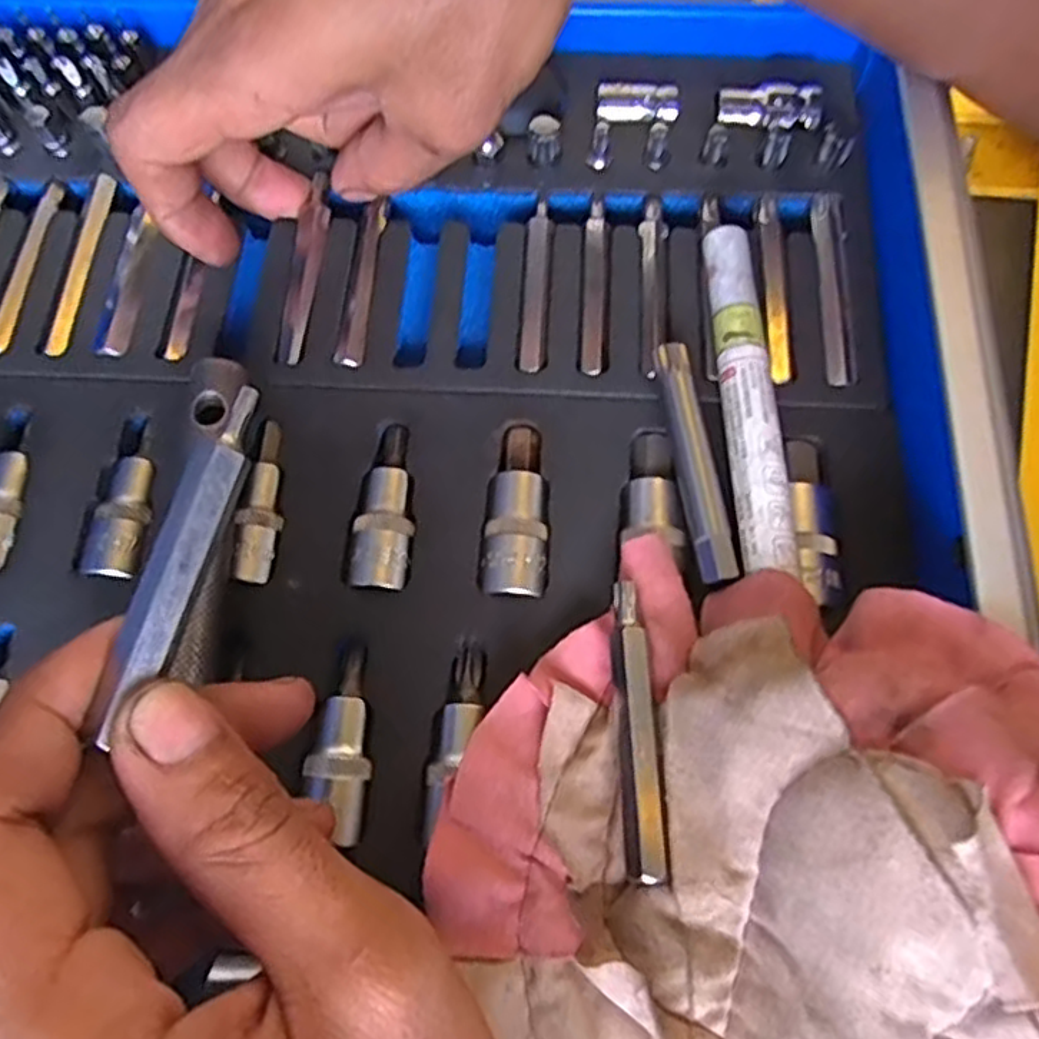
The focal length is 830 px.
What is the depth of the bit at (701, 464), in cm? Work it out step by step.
Endpoints: (670, 342), (720, 585)
Real size ≈ 7.3 cm
Size in pixels = √((720 - 670)² + (585 - 342)²) = 248 px
Distance = focal length · real size / size in pixels = 830 · 7.3 / 248 = 24.4 cm
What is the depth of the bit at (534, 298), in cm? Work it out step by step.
Endpoints: (540, 201), (531, 374)
Real size ≈ 5.7 cm
Size in pixels = √((540 - 531)² + (374 - 201)²) = 173 px
Distance = focal length · real size / size in pixels = 830 · 5.7 / 173 = 27.3 cm
